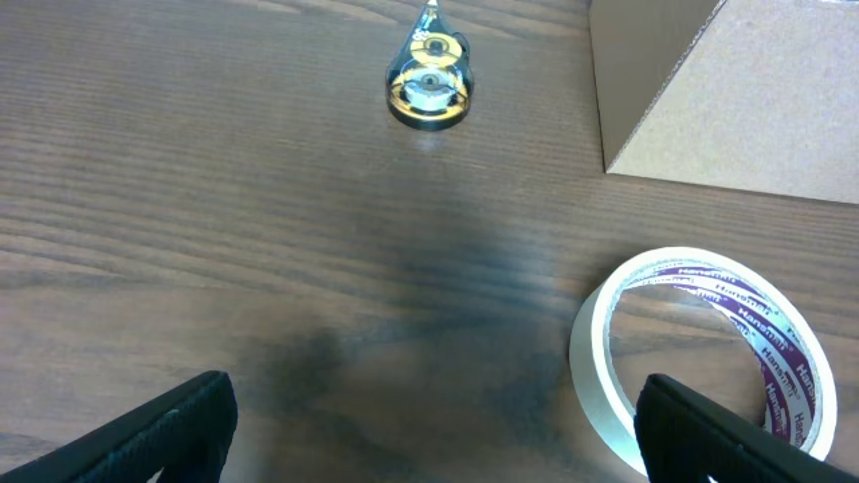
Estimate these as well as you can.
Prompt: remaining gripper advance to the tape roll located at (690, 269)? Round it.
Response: 9 centimetres

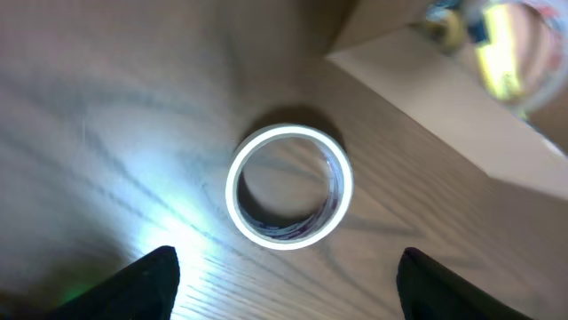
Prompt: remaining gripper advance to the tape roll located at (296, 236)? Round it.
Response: 10 centimetres

